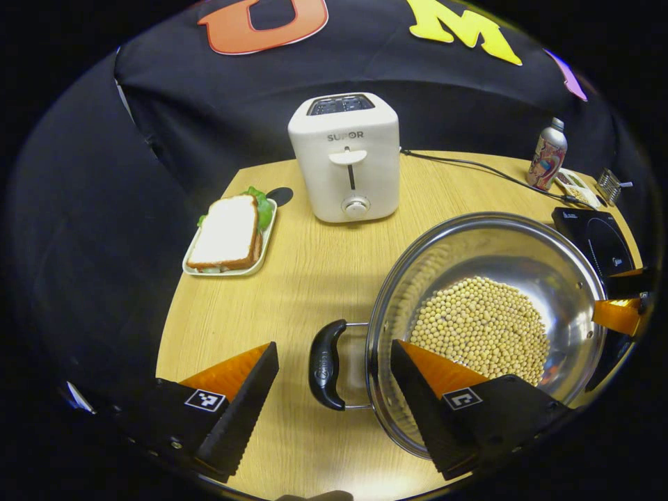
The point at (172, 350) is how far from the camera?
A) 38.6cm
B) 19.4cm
B
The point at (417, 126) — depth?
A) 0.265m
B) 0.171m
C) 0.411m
C
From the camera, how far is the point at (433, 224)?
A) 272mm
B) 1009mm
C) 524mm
A
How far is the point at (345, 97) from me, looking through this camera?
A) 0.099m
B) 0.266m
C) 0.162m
B
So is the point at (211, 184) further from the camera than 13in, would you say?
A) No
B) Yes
B
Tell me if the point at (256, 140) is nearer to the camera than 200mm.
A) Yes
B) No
B
